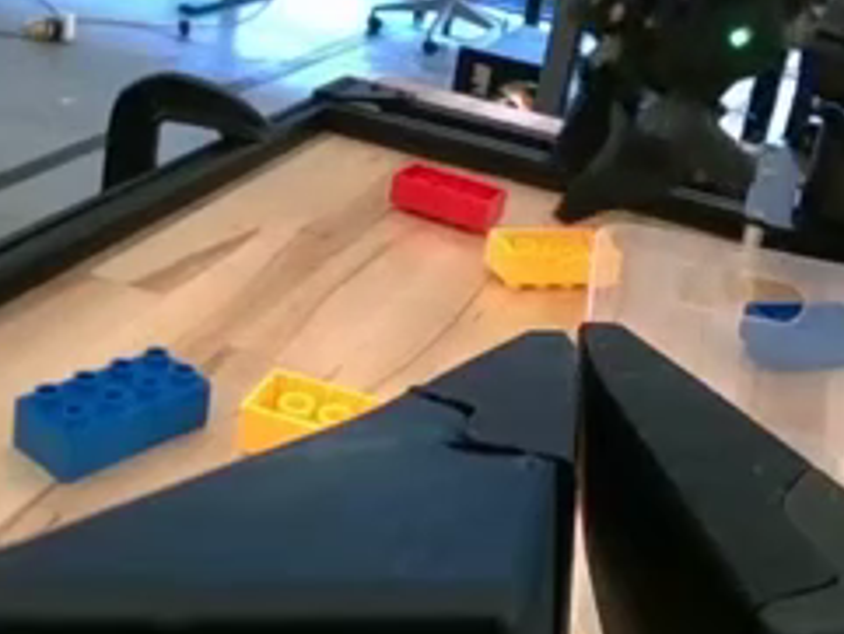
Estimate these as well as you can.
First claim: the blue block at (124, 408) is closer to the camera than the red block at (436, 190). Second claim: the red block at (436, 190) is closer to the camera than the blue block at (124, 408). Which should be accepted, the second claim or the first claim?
The first claim
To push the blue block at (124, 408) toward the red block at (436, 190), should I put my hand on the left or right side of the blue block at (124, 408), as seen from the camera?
Left
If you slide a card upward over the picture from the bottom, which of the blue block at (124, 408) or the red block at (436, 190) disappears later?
The red block
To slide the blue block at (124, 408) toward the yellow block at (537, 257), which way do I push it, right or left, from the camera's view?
Right
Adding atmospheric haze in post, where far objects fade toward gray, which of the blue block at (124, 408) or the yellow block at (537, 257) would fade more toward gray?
The yellow block
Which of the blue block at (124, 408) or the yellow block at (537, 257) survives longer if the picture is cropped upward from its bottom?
The yellow block
